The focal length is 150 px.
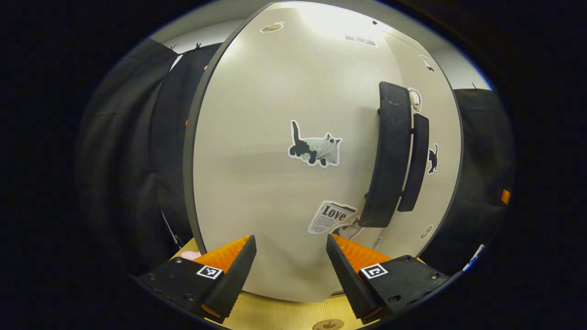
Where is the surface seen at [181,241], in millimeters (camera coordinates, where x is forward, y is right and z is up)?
(631, -728, -558)

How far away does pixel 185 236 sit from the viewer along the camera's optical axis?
64.1 centimetres

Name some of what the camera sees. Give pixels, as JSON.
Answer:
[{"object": "newspaper sticker", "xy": [331, 217]}, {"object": "cat sticker", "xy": [315, 149]}]

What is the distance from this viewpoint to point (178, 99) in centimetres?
53.5

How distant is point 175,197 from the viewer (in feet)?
2.000

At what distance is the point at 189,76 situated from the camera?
52.1cm

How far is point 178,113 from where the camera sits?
0.552 m

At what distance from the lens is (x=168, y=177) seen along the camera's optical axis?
0.575 meters

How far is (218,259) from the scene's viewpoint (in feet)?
0.271

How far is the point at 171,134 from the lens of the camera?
0.556 m
